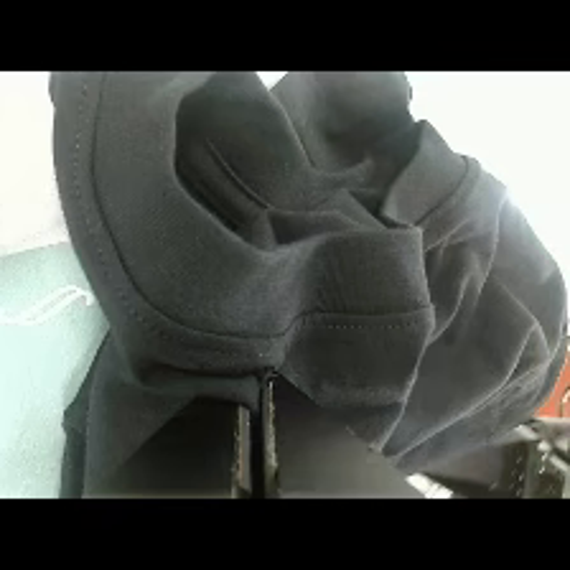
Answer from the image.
Estimate depth: the point at (24,220).
(A) 74.7 centimetres (B) 36.2 centimetres (C) 17.6 centimetres

C

Determine whether the point at (29,187) is positioned at a distance of less than 7.8 centimetres from the camera.
(A) No (B) Yes

A

i need the depth for the point at (72,311)
(A) 19.8 centimetres (B) 31.7 centimetres (C) 50.9 centimetres

A

Find the distance between the point at (34,115) and the camera.
(A) 9.2 centimetres (B) 31.4 centimetres (C) 17.0 centimetres

C

Depth reading at the point at (41,220)?
(A) 32.3 centimetres (B) 18.0 centimetres

B

the camera and the point at (36,428) more than 13 centimetres apart?
(A) No (B) Yes

B

what is distance between the point at (24,220) and the point at (72,311)
(A) 1.9 centimetres (B) 3.6 centimetres

B

Tell me the distance from the viewpoint to the point at (75,362).
(A) 20.4 centimetres (B) 10.9 centimetres

A

